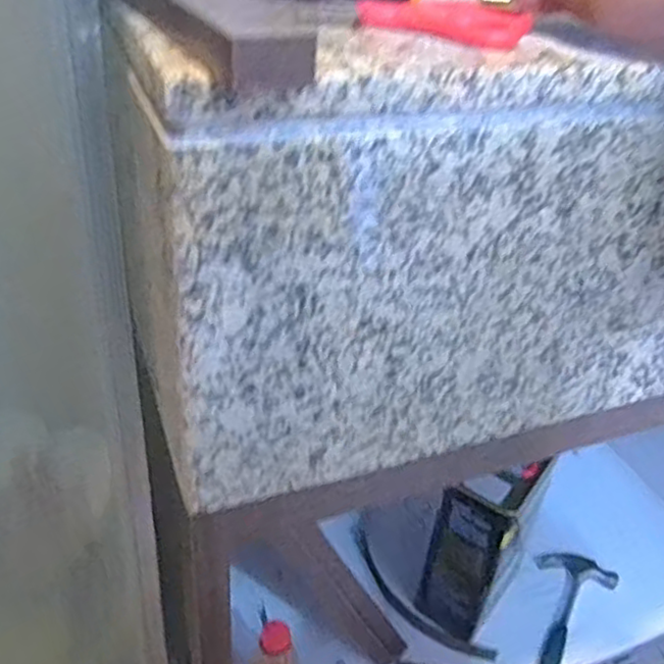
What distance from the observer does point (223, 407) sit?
0.381 metres

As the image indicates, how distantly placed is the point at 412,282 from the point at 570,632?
0.747 meters

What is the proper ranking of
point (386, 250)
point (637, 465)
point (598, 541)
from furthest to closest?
point (637, 465) > point (598, 541) > point (386, 250)

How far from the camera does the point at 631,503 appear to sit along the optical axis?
1118 mm

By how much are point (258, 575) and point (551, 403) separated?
577 mm

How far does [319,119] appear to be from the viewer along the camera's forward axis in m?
0.309

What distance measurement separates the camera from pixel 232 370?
0.370m

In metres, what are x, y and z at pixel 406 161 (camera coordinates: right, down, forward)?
(0.036, -0.083, 0.336)

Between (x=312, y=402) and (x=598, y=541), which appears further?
(x=598, y=541)

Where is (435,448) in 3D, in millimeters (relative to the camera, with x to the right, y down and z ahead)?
(70, 78, 470)

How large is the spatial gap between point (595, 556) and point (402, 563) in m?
0.283

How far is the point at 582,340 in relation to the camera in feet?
1.535

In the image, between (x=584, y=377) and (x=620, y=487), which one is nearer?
(x=584, y=377)

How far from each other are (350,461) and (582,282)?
0.185 meters

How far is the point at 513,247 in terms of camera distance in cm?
39.4

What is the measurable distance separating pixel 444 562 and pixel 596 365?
1.523 ft

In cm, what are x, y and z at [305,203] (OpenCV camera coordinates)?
(-1.3, -6.1, 32.8)

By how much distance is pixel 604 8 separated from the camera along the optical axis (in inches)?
14.01

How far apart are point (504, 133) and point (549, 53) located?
56 mm

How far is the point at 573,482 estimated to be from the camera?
1.121m

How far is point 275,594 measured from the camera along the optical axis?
3.048 feet

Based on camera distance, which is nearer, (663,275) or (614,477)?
(663,275)

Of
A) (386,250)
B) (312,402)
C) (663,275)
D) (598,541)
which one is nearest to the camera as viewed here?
(386,250)
